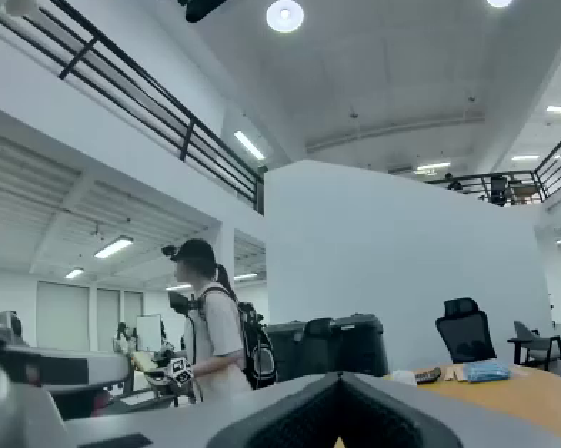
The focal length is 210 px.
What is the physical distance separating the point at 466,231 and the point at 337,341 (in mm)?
2002

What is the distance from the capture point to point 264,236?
3.272m

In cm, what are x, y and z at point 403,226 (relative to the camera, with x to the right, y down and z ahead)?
(146.0, -1.6, 233.2)

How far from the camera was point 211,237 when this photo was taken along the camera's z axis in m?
2.675

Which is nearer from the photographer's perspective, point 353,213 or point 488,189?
point 353,213

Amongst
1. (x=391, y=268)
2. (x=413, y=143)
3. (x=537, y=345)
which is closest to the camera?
(x=537, y=345)

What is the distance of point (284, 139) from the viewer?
4684 mm

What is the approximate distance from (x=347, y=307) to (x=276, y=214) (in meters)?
1.698

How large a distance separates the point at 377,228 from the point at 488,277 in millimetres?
1495

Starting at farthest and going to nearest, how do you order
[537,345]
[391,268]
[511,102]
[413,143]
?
1. [413,143]
2. [511,102]
3. [391,268]
4. [537,345]

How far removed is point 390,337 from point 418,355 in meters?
0.398

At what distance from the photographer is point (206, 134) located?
287.9cm

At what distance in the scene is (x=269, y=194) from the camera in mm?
3501

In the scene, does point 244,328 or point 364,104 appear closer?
point 244,328

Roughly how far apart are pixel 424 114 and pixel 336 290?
4.649 meters

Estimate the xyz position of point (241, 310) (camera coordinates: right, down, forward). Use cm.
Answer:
(-21.6, 43.8, 109.5)

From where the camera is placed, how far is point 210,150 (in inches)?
116.23

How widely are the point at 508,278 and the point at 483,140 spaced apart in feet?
15.328

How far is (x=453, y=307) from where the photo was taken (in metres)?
1.309

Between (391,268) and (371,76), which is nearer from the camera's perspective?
(391,268)

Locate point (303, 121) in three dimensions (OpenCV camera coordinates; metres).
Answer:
(0.441, -2.412, 5.045)

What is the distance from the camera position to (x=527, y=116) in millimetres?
2395

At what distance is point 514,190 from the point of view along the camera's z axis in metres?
2.722
